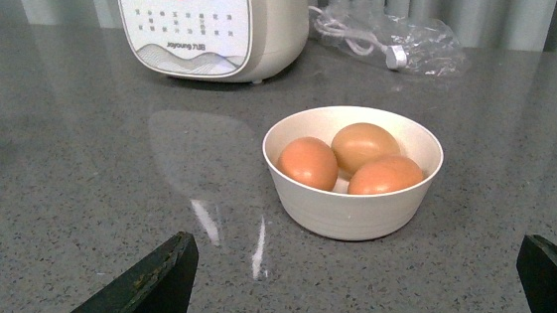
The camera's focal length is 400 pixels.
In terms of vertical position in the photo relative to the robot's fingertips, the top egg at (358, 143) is further up.
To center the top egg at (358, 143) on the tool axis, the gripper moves 0.020 m to the right and 0.063 m down.
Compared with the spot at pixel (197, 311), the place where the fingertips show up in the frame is higher.
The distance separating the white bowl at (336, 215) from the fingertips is 0.128 m.
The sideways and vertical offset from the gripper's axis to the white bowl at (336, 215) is 0.002 m to the right and 0.074 m down.
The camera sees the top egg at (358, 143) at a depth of 0.280 m.
